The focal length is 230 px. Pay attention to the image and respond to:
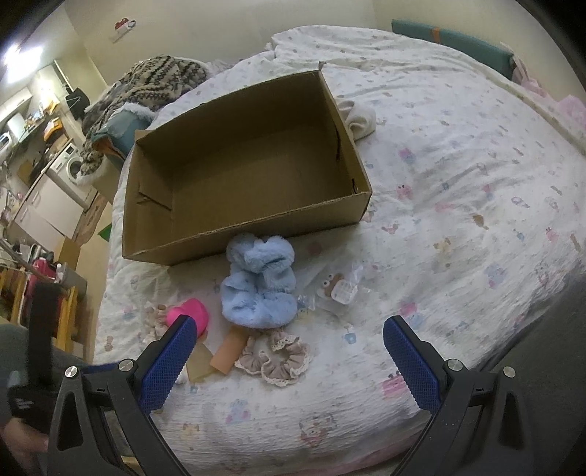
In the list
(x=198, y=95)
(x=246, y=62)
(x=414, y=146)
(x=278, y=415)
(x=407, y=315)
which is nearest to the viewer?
(x=278, y=415)

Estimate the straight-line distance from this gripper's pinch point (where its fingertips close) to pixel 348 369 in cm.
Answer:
8.5

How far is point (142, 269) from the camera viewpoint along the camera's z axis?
1.003 feet

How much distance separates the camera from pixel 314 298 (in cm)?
22.4

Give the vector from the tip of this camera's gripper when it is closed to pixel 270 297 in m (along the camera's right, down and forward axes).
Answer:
(-0.020, 0.004, 0.079)

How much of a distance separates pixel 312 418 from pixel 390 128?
0.428 meters

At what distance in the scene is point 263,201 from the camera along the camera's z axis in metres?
0.301

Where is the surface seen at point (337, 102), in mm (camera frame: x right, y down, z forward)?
(80, -264, 322)

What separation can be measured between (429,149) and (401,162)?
5.9cm

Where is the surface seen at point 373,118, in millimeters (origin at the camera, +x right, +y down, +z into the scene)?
(139, -228, 313)

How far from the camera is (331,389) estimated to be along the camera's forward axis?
157 millimetres

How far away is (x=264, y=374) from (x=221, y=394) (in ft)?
0.186

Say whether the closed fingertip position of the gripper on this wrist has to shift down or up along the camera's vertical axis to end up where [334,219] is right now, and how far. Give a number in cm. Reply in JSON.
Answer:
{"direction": "up", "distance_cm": 7.3}

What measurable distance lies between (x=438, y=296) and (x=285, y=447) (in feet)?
0.638

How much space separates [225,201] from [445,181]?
1.051 ft

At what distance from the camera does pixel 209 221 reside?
1.022 ft

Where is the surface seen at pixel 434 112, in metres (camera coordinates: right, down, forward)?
(0.298, -0.294, 0.330)

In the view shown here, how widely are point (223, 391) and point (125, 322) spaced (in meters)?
0.210

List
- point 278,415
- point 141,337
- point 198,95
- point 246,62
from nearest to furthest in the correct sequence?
point 278,415, point 141,337, point 198,95, point 246,62

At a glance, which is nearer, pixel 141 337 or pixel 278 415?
pixel 278 415

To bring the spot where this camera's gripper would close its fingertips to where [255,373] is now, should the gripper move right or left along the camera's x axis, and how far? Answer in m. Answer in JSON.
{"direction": "left", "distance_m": 0.036}

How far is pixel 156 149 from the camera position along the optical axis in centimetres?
28.0

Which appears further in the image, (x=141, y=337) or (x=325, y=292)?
(x=141, y=337)

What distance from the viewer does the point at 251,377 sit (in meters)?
0.194

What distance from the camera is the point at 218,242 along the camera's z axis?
233 mm

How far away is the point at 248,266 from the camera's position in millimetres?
201

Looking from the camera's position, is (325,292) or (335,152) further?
(335,152)
